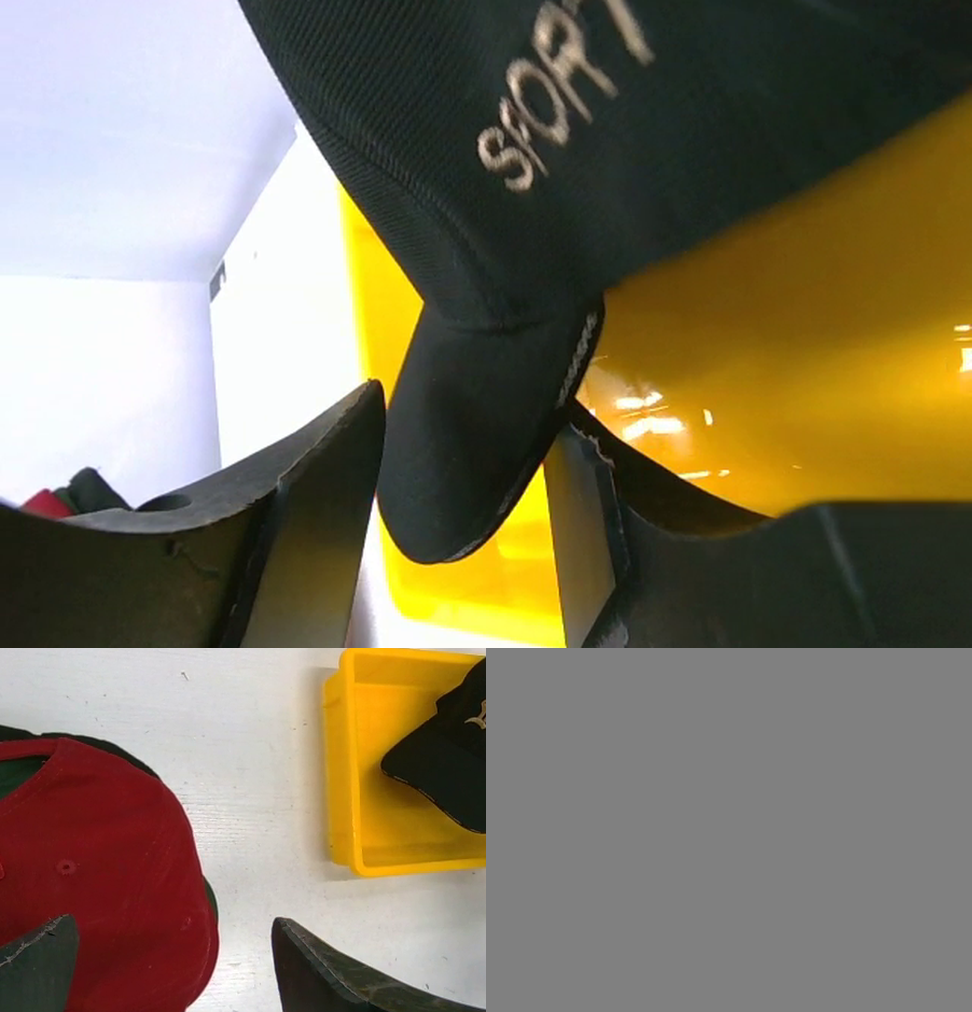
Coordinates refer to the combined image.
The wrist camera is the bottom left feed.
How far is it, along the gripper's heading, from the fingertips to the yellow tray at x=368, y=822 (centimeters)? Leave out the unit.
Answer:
30.5
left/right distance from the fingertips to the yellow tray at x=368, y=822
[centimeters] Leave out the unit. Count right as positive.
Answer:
22.7
